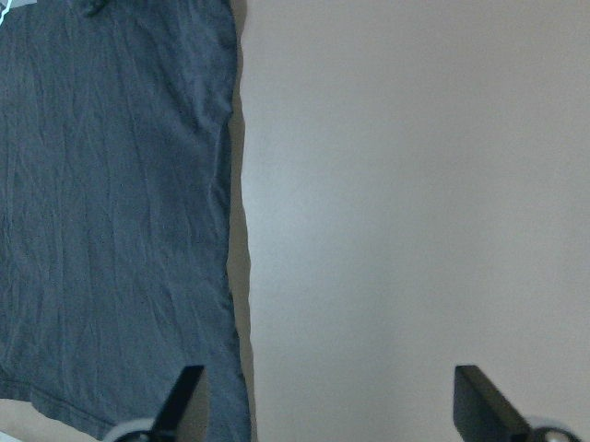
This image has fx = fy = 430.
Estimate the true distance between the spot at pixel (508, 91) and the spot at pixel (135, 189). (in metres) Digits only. 0.29
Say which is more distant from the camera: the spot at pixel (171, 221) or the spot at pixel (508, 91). spot at pixel (171, 221)
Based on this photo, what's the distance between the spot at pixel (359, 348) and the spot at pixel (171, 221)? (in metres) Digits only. 0.18
